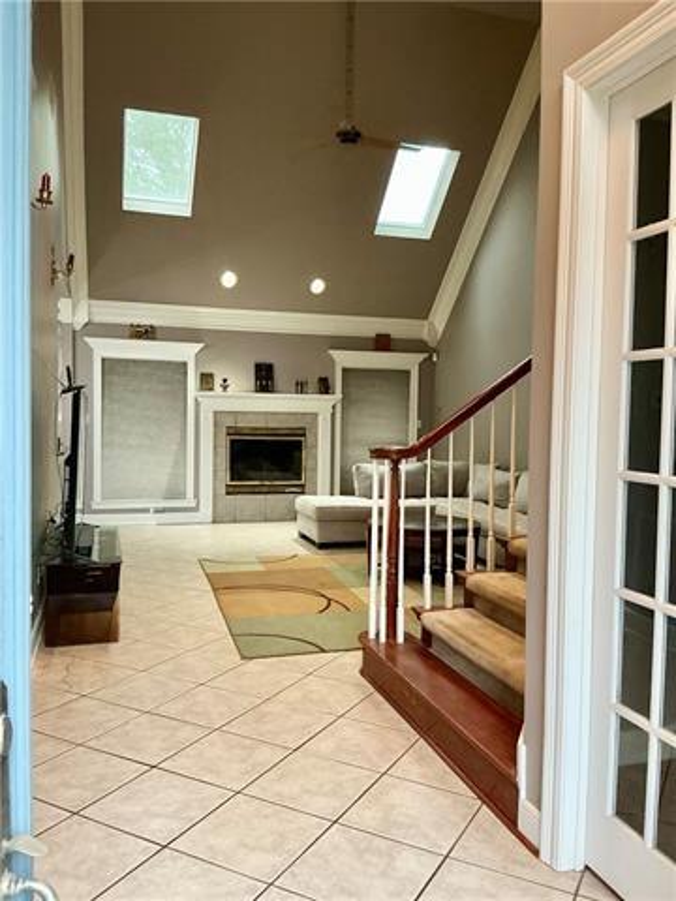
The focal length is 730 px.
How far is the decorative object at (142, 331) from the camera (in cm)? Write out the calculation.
Opposite edges: (127, 330), (156, 333)
True span ≈ 35.8 cm
Span in pixels = √((156 - 127)² + (333 - 330)²) = 29 px
Depth = focal length × true span / span in pixels = 730 × 35.8 / 29 = 901.2 cm
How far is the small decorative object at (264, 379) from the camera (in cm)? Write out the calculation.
Opposite edges: (264, 361), (264, 393)
True span ≈ 40.5 cm
Span in pixels = 393 - 361 = 32 px
Depth = focal length × true span / span in pixels = 730 × 40.5 / 32 = 923.9 cm
